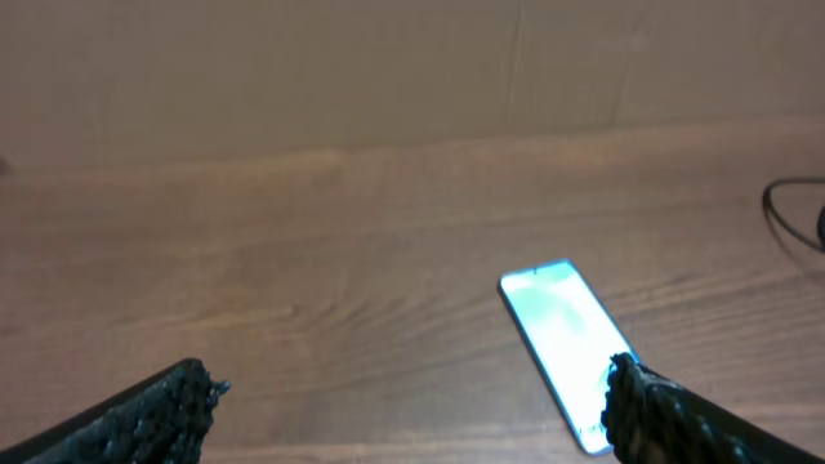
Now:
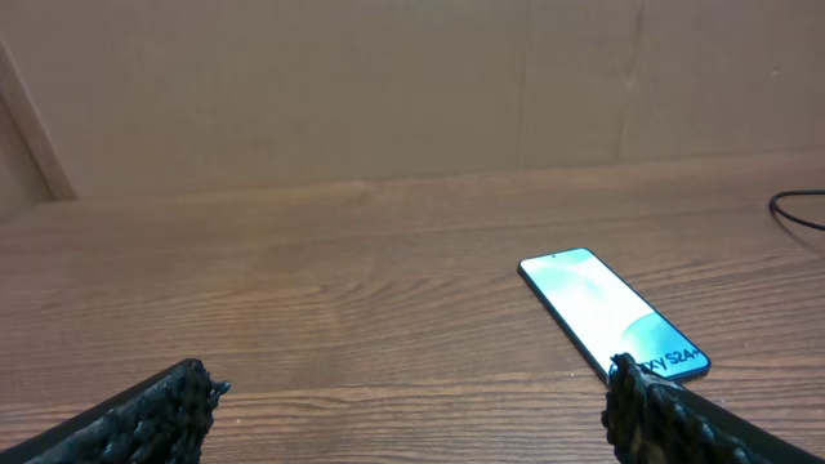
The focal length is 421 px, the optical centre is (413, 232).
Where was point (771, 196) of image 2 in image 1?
[766, 184]
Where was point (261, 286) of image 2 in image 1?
[229, 307]
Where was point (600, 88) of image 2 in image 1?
[602, 46]
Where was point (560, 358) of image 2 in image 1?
[533, 407]
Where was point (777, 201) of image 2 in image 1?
[772, 192]
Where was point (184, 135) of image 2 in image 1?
[122, 103]
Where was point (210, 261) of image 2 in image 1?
[172, 269]
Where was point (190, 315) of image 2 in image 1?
[157, 346]
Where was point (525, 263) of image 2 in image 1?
[505, 281]
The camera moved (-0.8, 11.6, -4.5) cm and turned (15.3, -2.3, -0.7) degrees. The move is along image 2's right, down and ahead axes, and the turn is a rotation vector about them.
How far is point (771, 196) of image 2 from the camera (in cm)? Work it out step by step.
In image 1: (766, 184)
Lens distortion: small
Without the rotation = (766, 184) rotated by (-15.3, 2.3, 0.7) degrees = (798, 302)
Shift in y = 302 - 196 = 106 px
Pixels from centre = 302 - 232 = 70 px
Depth = (focal length * move down - pixels from centre * move ahead) / shift = (421 * 11.6 - 70 * (-4.5)) / 106 = (4883.6 - (-315)) / 106 = 5198.6 / 106 = 49.0 cm
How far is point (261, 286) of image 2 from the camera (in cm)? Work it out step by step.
In image 1: (229, 307)
Lens distortion: small
Without the rotation = (229, 307) rotated by (-15.3, 2.3, 0.7) degrees = (232, 427)
Shift in y = 427 - 286 = 141 px
Pixels from centre = 427 - 232 = 195 px
Depth = (focal length * move down - pixels from centre * move ahead) / shift = (421 * 11.6 - 195 * (-4.5)) / 141 = (4883.6 - (-877.5)) / 141 = 5761.1 / 141 = 40.9 cm
